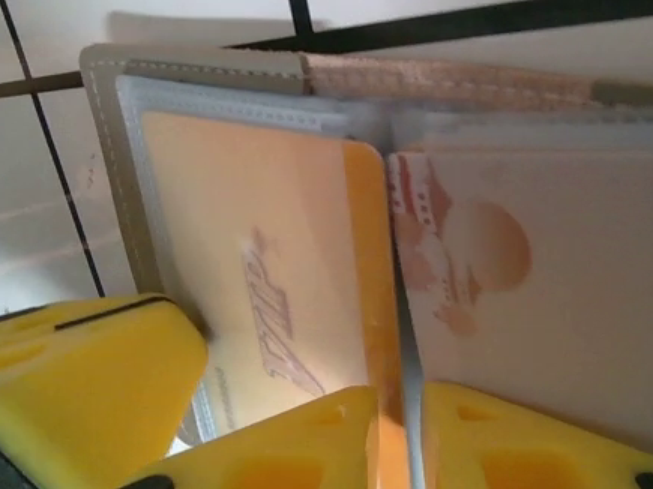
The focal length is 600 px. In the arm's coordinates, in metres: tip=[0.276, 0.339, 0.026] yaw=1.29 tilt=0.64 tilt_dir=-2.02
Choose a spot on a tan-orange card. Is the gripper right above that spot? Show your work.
Tan-orange card: pixel (273, 234)
Where the gripper would land: (404, 411)
Offset right in the picture ~ -0.025 m
Offset up in the picture ~ 0.025 m
Picture right, in the arm's axes = (cos(yaw), sin(yaw)) = (cos(1.29), sin(1.29)) = (0.277, 0.961)
Picture up, in the arm's axes = (-sin(yaw), cos(yaw)) = (-0.961, 0.277)
Move = offset right * picture right + offset up * picture up = -0.025 * (0.277, 0.961) + 0.025 * (-0.961, 0.277) = (-0.031, -0.017) m
New position = tip + move = (0.276, 0.339) + (-0.031, -0.017) = (0.245, 0.322) m
Length of the move = sqrt((-0.031)**2 + (-0.017)**2) = 0.035 m
Lined up (within 0.02 m)? 0.035 >= 0.02, so no
